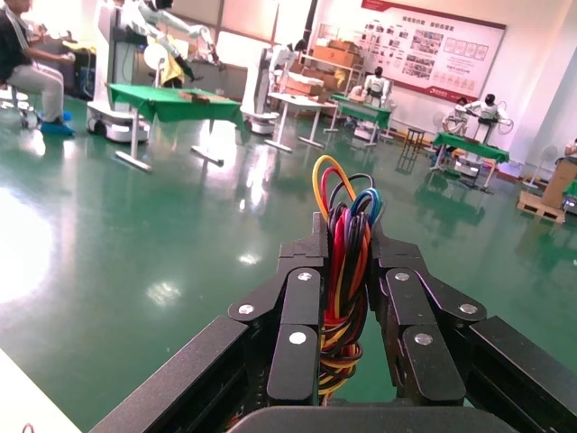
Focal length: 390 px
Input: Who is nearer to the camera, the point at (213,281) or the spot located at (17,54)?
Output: point at (213,281)
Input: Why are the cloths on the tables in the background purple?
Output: They're green, not purple.
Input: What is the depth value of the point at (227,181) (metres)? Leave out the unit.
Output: 3.64
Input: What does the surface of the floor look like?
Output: Smooth and glossy, with bright reflections.
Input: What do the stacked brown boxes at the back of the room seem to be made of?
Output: They seem to be made of cardboard.
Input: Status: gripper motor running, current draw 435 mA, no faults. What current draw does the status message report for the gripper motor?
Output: The gripper motor is drawing 435 mA.
